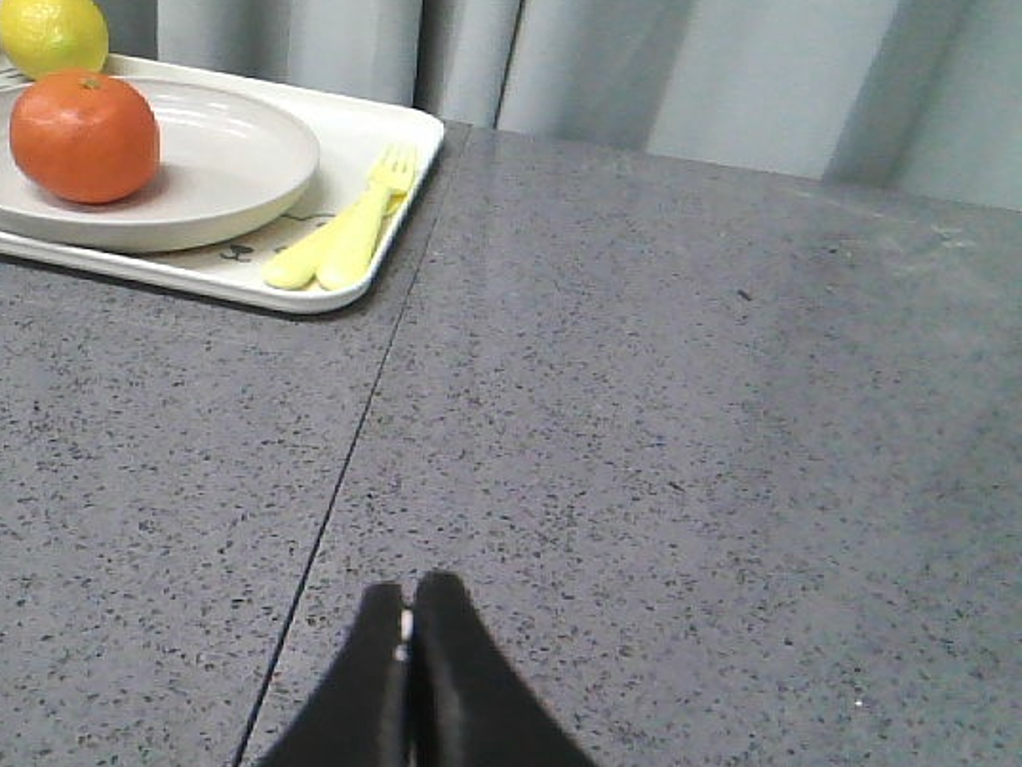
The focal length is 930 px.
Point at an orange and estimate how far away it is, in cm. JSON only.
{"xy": [84, 130], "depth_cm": 44.9}
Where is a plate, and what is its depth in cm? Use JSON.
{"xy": [236, 158], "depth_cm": 55.6}
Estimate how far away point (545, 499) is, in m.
0.346
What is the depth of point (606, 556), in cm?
32.5
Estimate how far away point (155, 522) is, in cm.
31.5
